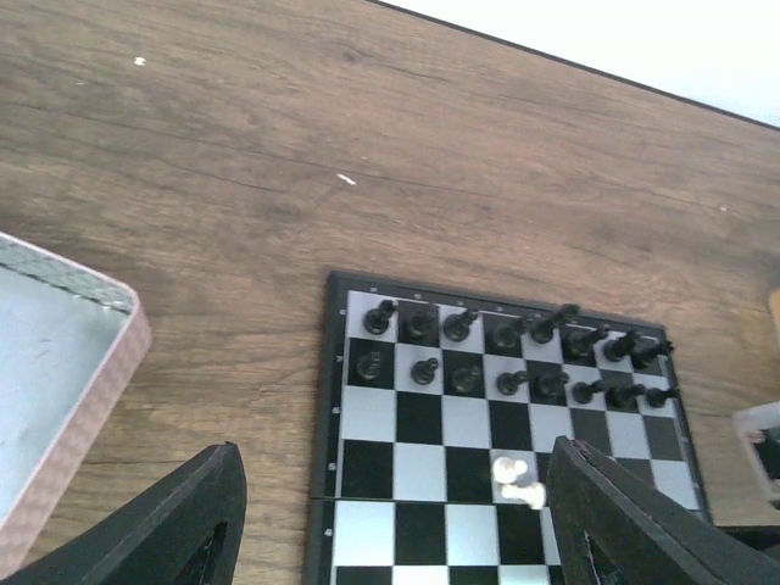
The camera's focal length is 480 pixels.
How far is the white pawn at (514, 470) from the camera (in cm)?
30.2
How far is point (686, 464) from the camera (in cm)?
34.2
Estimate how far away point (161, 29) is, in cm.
38.8
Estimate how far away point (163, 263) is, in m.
0.305
